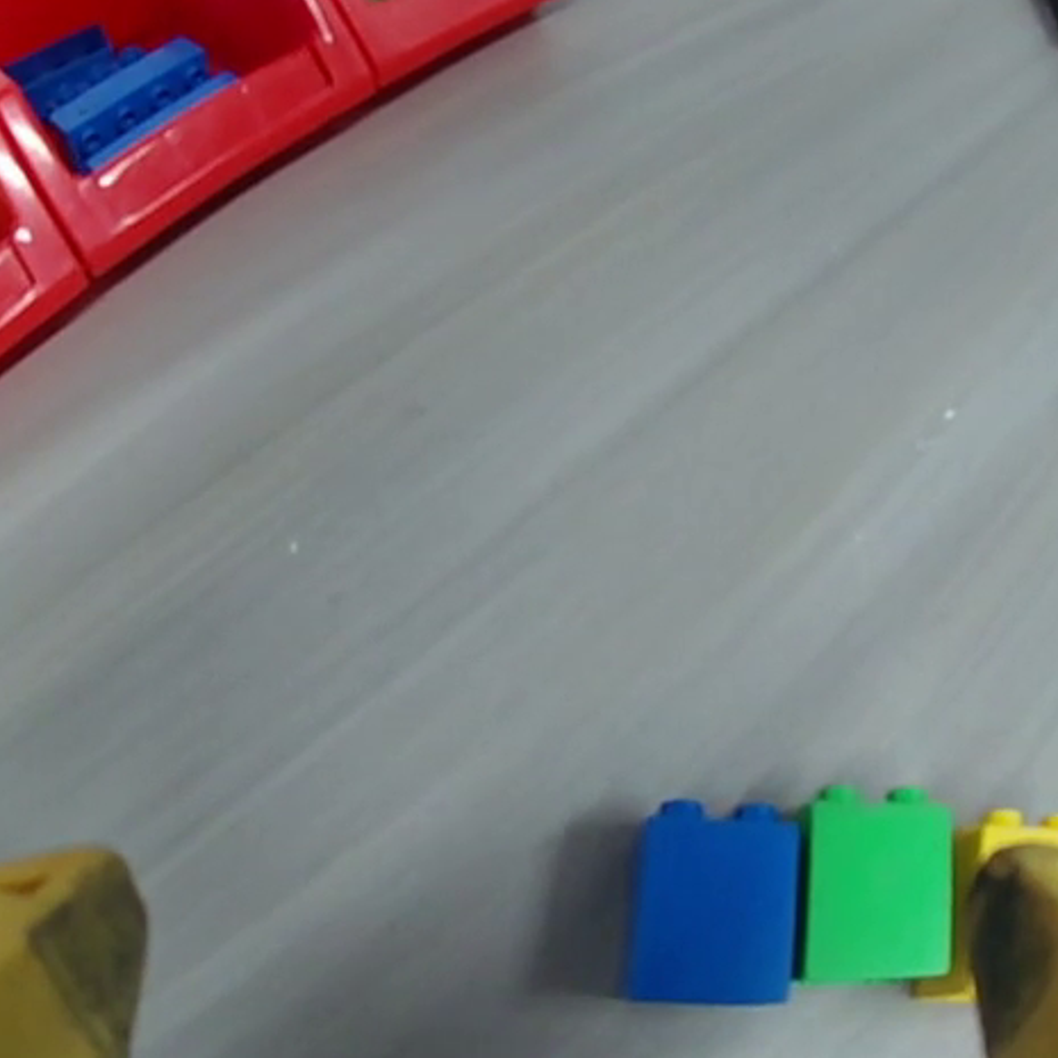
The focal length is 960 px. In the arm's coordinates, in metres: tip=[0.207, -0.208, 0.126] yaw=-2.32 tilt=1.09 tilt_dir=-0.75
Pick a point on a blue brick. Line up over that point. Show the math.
Blue brick: pixel (83, 44)
Where the gripper would land: (538, 989)
Error right in the picture ≈ -0.199 m
Error up in the picture ≈ 0.336 m
Picture right, in the arm's axes = (cos(yaw), sin(yaw)) = (cos(-2.32), sin(-2.32)) = (-0.681, -0.732)
Picture up, in the arm's axes = (-sin(yaw), cos(yaw)) = (0.732, -0.681)
Move = error right × picture right + error up × picture up = -0.199 × (-0.681, -0.732) + 0.336 × (0.732, -0.681) = (0.381, -0.083) m
Goal = tip + move = (0.207, -0.208) + (0.381, -0.083) = (0.588, -0.291) m
Length of the move = √(0.381² + (-0.083)²) = 0.390 m
Lined up already (within 0.02 m)? 0.390 ≥ 0.02, so no
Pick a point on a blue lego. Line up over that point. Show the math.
Blue lego: pixel (715, 913)
Where the gripper would land: (538, 989)
Error right in the picture ≈ 0.034 m
Error up in the picture ≈ 0.013 m
Picture right, in the arm's axes = (cos(yaw), sin(yaw)) = (cos(-2.32), sin(-2.32)) = (-0.681, -0.732)
Picture up, in the arm's axes = (-sin(yaw), cos(yaw)) = (0.732, -0.681)
Move = error right × picture right + error up × picture up = 0.034 × (-0.681, -0.732) + 0.013 × (0.732, -0.681) = (-0.014, -0.034) m
Goal = tip + move = (0.207, -0.208) + (-0.014, -0.034) = (0.193, -0.242) m
Length of the move = √((-0.014)² + (-0.034)²) = 0.037 m
Lined up already (within 0.02 m)? 0.037 ≥ 0.02, so no
